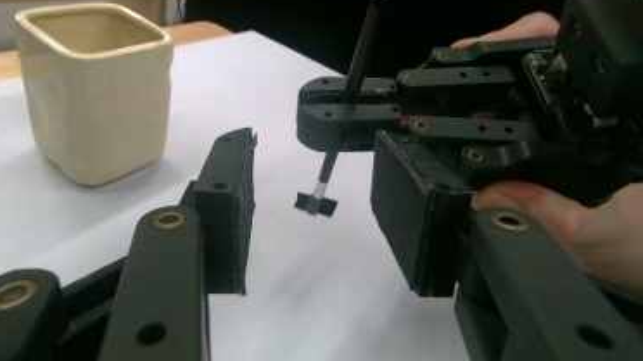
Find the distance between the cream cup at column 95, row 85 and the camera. 227 millimetres
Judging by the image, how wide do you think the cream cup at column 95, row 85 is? 98 millimetres
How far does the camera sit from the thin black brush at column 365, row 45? 151 millimetres
